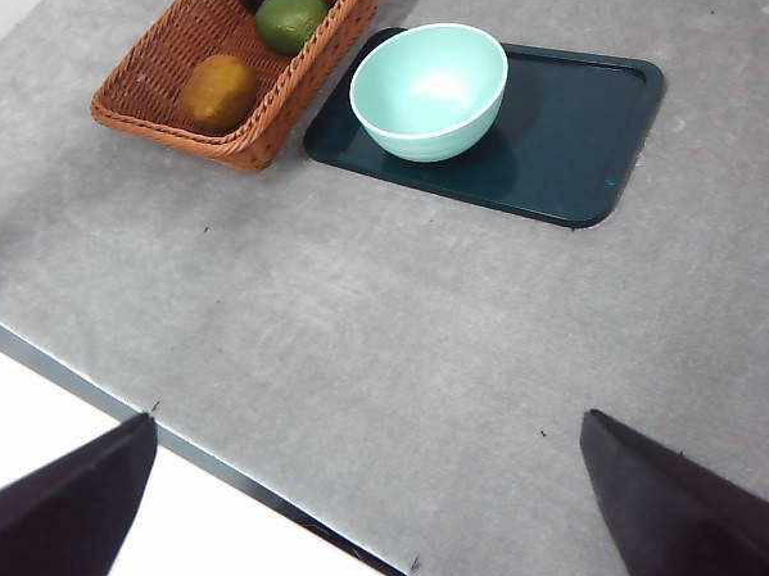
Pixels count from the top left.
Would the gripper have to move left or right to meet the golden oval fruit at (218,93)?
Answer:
left
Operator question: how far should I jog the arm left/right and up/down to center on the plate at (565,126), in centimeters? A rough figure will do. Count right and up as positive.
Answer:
15, 3
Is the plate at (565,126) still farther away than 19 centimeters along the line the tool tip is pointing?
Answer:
yes
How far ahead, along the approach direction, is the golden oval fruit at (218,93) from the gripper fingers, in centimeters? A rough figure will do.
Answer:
42
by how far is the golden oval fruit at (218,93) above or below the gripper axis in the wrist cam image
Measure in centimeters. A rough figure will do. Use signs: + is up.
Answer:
5
